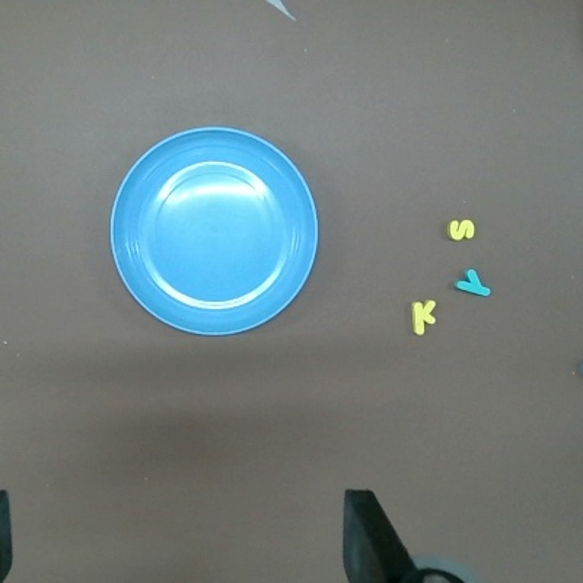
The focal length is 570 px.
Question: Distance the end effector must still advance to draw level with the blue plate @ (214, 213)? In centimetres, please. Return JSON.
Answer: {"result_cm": 40.1}

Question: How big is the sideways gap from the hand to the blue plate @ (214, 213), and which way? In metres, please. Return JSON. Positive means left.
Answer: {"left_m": -0.010}

